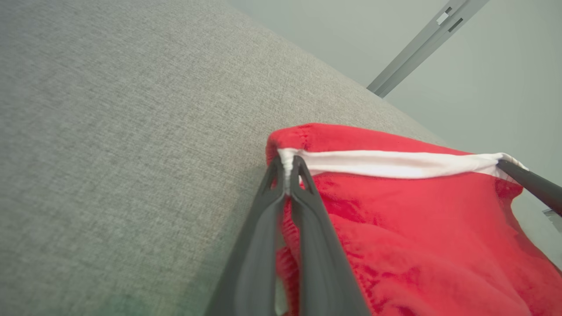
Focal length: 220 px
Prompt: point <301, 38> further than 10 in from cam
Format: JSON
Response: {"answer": true}

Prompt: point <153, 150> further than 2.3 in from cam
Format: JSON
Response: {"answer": true}

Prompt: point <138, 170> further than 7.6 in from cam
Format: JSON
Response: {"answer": false}

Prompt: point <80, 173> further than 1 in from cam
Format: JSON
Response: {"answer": true}

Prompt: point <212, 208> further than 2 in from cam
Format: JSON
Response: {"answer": true}

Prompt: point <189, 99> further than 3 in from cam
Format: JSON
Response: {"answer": true}

